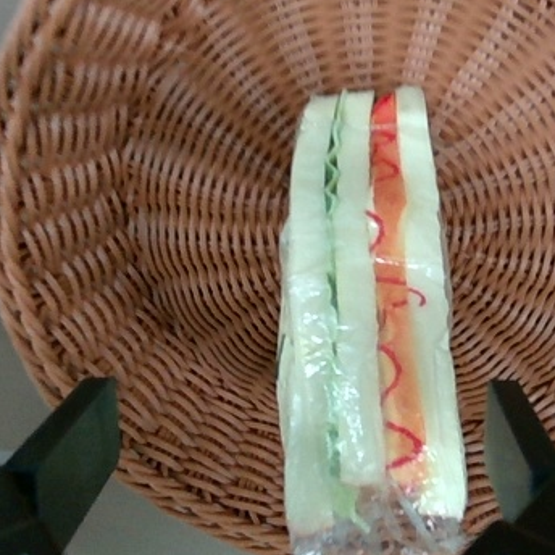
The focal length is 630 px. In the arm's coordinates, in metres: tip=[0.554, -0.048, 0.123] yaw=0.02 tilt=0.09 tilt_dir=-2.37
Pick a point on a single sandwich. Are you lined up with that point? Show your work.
Single sandwich: at (363, 325)
Spot straight below the gripper: (312, 364)
Gap right in the image: about 0.014 m
Gap up in the image: about 0.008 m
Image right, in the arm's axes = (cos(yaw), sin(yaw)) = (cos(0.02), sin(0.02)) = (1.000, 0.020)
Image up, in the arm's axes = (-sin(yaw), cos(yaw)) = (-0.020, 1.000)
Move = gap right * image right + gap up * image up = 0.014 * (1.000, 0.020) + 0.008 * (-0.020, 1.000) = (0.014, 0.008) m
New position = tip + move = (0.554, -0.048) + (0.014, 0.008) = (0.568, -0.040) m
Length of the move = sqrt(0.014^2 + 0.008^2) = 0.016 m
Lined up (within 0.02 m)? 0.016 < 0.02, so yes
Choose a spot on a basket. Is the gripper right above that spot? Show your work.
Basket: at (154, 115)
Spot straight below the gripper: (312, 364)
Gap right in the image: about -0.078 m
Gap up in the image: about 0.060 m
Image right, in the arm's axes = (cos(yaw), sin(yaw)) = (cos(0.02), sin(0.02)) = (1.000, 0.020)
Image up, in the arm's axes = (-sin(yaw), cos(yaw)) = (-0.020, 1.000)
Move = gap right * image right + gap up * image up = -0.078 * (1.000, 0.020) + 0.060 * (-0.020, 1.000) = (-0.079, 0.058) m
New position = tip + move = (0.554, -0.048) + (-0.079, 0.058) = (0.475, 0.010) m
Length of the move = sqrt((-0.079)^2 + 0.058^2) = 0.098 m
Lined up (within 0.02 m)? 0.098 >= 0.02, so no
